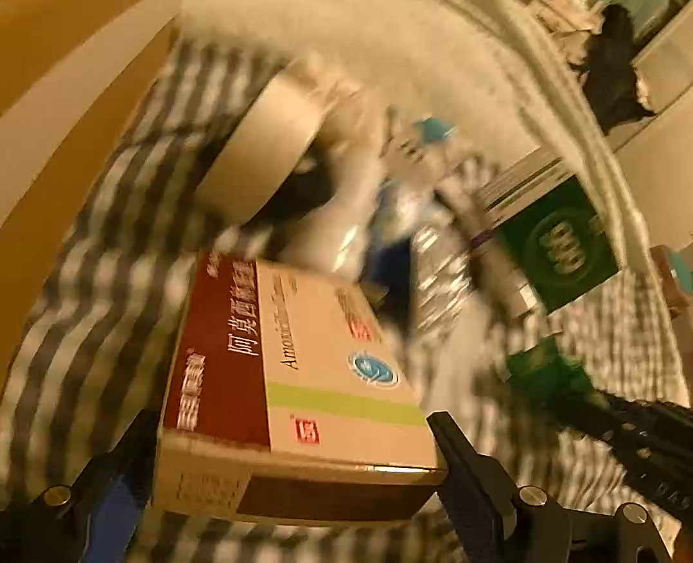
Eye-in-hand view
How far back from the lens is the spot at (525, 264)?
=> 266 millimeters.
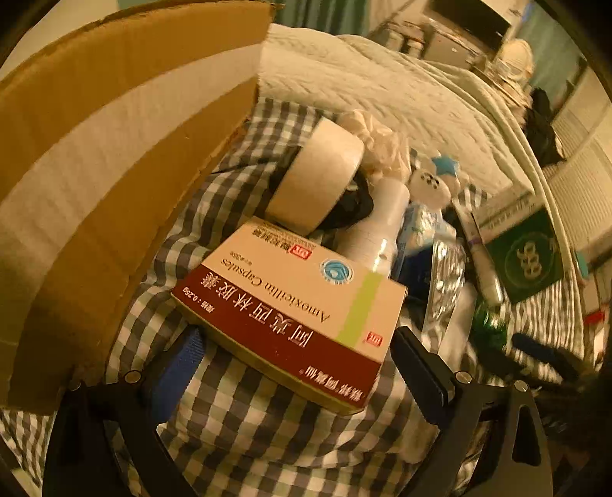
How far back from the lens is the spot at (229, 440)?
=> 93 millimeters.
